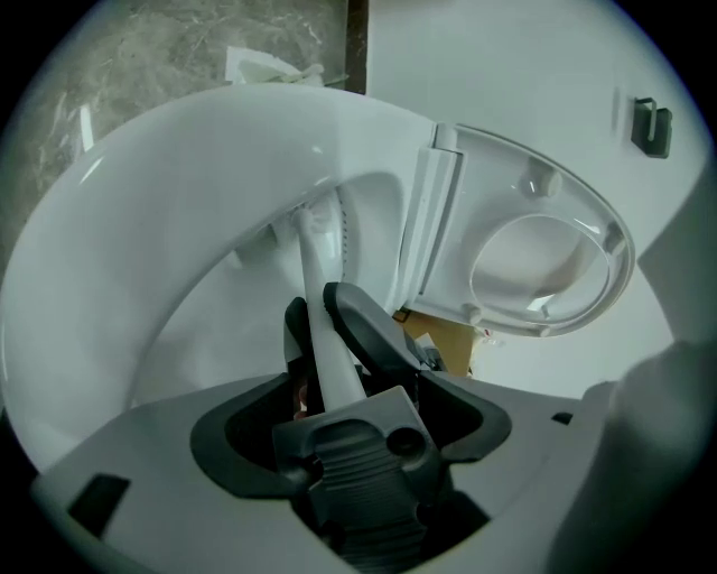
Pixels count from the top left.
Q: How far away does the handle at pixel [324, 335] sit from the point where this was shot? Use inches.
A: 4.4
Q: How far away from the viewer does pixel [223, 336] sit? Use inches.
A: 9.5
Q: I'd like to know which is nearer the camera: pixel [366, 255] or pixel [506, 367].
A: pixel [366, 255]
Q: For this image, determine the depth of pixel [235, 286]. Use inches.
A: 11.5
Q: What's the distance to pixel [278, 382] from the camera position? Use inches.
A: 3.9
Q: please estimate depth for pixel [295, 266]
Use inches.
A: 14.2
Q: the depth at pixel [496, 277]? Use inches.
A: 13.2
